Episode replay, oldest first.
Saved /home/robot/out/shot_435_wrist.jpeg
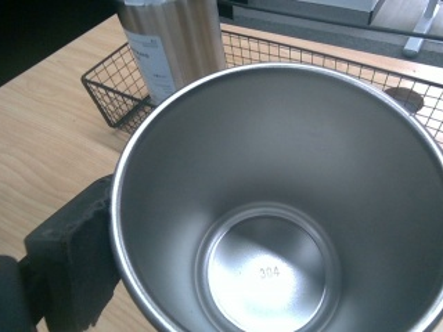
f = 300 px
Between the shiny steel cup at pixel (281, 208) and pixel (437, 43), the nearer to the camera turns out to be the shiny steel cup at pixel (281, 208).
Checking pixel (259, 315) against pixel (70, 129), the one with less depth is pixel (259, 315).
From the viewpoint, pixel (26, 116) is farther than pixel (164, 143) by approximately 36.3 centimeters.
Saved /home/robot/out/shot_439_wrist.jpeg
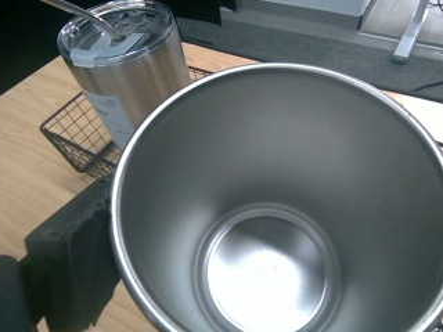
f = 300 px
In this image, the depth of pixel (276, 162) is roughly 10.1 centimeters.
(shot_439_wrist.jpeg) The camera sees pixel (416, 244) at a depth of 7.2 centimeters.
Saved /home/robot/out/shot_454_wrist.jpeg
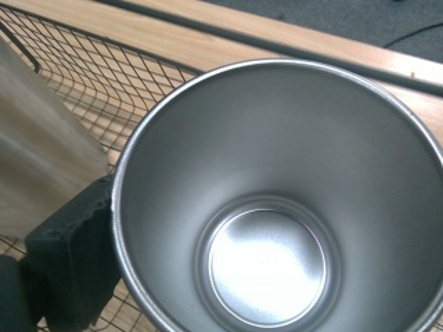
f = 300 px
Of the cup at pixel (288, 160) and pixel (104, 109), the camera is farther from pixel (104, 109).
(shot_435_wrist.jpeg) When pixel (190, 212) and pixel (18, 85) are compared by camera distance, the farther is pixel (18, 85).
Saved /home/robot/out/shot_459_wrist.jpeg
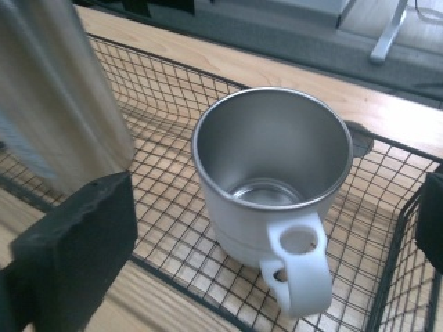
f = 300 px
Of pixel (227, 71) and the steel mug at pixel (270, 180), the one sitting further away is pixel (227, 71).
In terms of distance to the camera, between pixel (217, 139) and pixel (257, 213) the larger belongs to pixel (217, 139).
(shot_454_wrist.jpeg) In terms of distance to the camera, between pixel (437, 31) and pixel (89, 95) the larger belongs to pixel (437, 31).
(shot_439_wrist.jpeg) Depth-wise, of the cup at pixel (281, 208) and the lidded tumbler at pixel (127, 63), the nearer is the cup.
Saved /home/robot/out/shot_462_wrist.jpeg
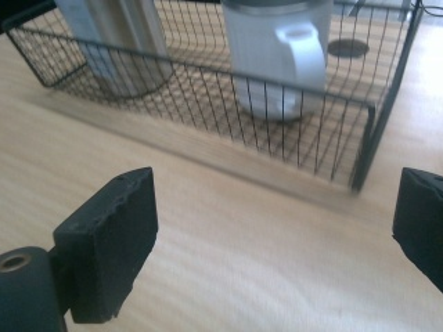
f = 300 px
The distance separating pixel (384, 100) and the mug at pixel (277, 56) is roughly 12.8 centimeters.
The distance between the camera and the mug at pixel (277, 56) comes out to 21.2 centimeters.
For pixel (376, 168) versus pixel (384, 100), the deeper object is pixel (384, 100).
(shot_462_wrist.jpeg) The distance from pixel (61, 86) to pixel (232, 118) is 23.3 centimeters.
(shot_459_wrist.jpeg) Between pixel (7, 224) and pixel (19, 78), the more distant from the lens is pixel (7, 224).
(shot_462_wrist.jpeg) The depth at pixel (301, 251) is 19.4 centimeters.
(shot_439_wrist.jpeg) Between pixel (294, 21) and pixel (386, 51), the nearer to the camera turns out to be pixel (386, 51).
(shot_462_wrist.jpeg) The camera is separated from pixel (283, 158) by 24.8 centimeters.
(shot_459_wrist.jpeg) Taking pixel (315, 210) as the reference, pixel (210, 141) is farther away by 5.4 centimeters.
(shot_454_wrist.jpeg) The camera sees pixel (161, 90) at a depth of 25.4 centimeters.
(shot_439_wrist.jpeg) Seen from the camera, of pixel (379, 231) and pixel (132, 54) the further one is pixel (132, 54).
